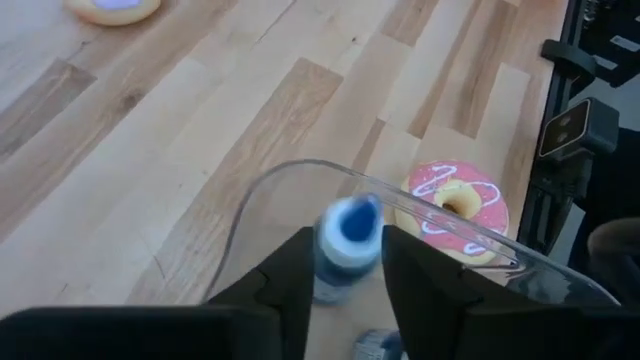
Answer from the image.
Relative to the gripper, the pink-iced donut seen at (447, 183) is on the right.
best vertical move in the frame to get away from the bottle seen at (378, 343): up
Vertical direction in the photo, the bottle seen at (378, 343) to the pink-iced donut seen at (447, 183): up.
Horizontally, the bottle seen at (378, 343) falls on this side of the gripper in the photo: right
